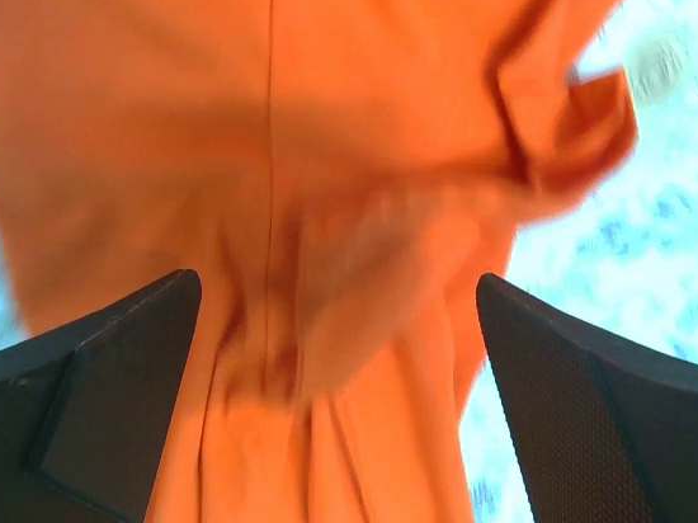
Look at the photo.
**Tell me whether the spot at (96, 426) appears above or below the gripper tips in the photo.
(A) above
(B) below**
(B) below

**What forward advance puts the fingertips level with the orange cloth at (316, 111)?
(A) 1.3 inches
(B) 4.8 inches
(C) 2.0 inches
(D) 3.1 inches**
(C) 2.0 inches

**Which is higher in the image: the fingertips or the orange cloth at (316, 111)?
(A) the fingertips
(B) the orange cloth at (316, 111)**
(B) the orange cloth at (316, 111)

